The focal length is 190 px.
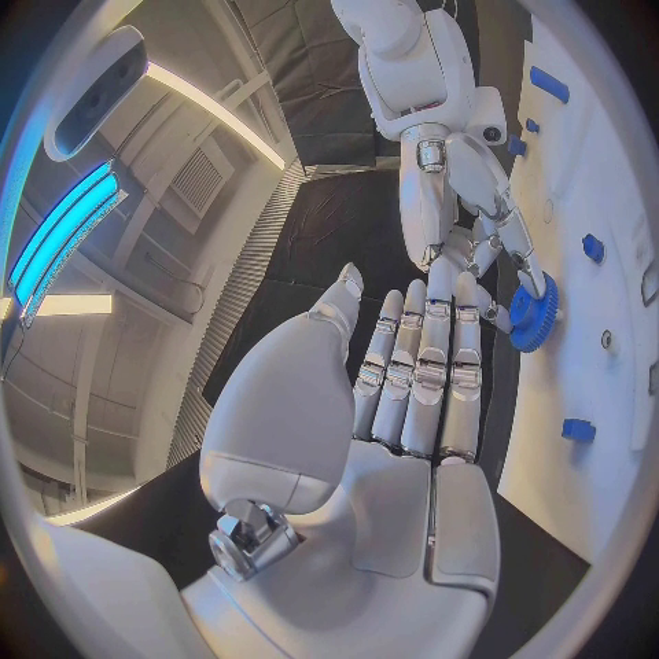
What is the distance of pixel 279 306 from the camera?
0.98 metres

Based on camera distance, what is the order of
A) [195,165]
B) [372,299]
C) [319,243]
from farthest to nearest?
1. [195,165]
2. [319,243]
3. [372,299]

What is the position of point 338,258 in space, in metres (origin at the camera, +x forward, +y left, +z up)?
(0.915, -0.032, 0.300)

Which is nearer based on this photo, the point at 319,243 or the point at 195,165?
the point at 319,243

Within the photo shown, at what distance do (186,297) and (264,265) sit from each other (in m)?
0.99

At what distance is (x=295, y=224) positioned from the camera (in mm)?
1144

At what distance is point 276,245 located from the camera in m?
1.16

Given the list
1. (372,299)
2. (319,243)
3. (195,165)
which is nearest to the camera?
(372,299)

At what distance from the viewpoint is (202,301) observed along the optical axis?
1.38 m

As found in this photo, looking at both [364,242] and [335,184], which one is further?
[335,184]

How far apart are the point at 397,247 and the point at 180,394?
1742 mm

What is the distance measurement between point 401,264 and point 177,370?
1.79m

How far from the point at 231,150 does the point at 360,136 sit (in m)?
1.61

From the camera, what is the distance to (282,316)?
948mm

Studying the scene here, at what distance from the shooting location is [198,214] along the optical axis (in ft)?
4.88

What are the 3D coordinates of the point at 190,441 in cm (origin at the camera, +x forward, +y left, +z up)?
(100.1, 100.6, -62.0)

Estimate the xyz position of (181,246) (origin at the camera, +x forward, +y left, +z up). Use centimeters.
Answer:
(147.0, 155.4, 71.1)

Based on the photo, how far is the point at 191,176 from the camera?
1.27 metres

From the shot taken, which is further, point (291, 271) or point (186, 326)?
point (186, 326)

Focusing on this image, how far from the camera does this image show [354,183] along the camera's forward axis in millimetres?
1049

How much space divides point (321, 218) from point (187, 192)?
1493 mm

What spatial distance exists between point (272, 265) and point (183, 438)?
1.23m

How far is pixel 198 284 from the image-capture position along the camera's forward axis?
4.721 ft
